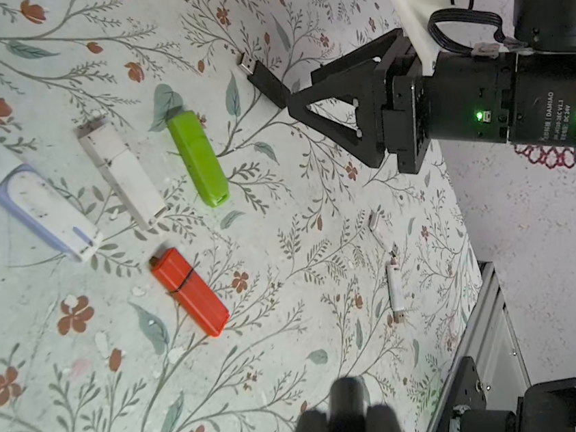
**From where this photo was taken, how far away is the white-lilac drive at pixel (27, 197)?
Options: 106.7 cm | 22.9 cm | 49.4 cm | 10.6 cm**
22.9 cm

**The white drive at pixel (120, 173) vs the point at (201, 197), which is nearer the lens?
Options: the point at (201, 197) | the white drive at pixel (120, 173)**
the white drive at pixel (120, 173)

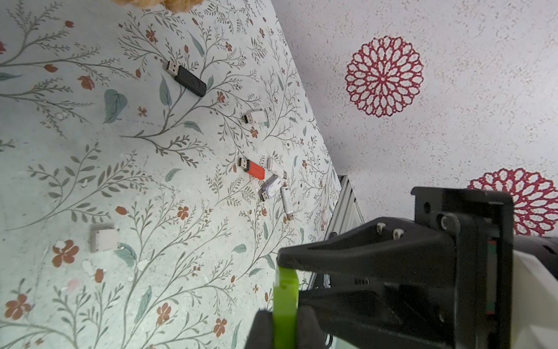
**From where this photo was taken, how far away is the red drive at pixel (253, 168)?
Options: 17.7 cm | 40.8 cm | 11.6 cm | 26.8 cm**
40.8 cm

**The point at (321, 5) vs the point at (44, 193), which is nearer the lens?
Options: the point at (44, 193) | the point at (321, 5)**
the point at (44, 193)

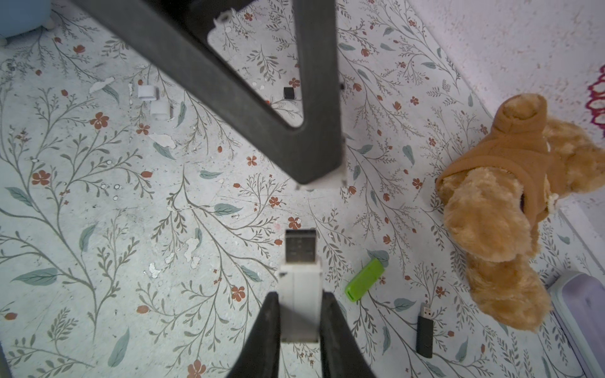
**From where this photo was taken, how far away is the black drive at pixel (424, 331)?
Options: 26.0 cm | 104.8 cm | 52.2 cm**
26.0 cm

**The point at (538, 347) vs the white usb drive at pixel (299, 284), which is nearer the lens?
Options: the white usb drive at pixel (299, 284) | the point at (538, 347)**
the white usb drive at pixel (299, 284)

